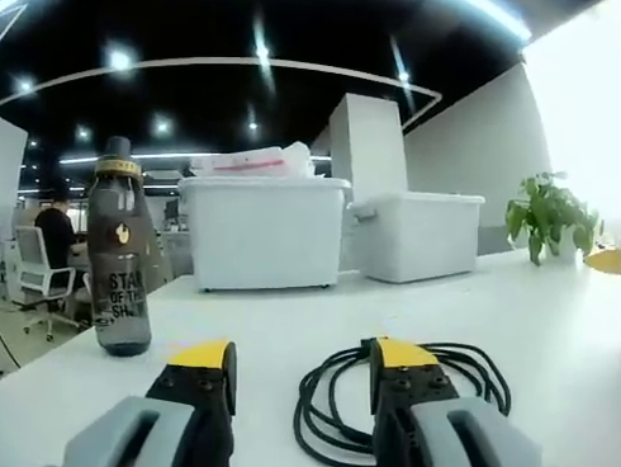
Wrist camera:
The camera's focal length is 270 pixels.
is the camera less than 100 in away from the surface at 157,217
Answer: No.
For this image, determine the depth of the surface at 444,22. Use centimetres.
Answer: The camera is 173.2 cm from the surface at 444,22.
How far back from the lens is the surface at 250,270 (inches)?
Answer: Depth: 24.5 in.
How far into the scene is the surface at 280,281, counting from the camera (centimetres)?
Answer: Its depth is about 64.1 cm.
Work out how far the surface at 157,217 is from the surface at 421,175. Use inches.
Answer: Around 203.2 in.
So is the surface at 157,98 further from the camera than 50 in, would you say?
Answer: Yes.
